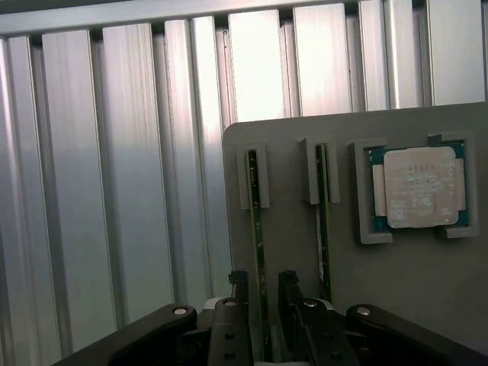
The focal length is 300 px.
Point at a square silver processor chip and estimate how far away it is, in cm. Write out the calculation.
Position in the image: (418, 187)
Edge pixels: (422, 147), (425, 227)
Apparent size = √((425 - 422)² + (227 - 147)²) = 80 px
Real size ≈ 4.4 cm
Distance = focal length × real size / apparent size = 300 × 4.4 / 80 = 16.5 cm
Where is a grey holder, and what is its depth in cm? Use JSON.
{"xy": [396, 305], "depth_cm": 17.6}
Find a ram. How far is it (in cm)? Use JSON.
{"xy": [256, 222], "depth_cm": 16.8}
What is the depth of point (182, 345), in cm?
9.4
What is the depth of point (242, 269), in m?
0.180
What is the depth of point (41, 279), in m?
0.195
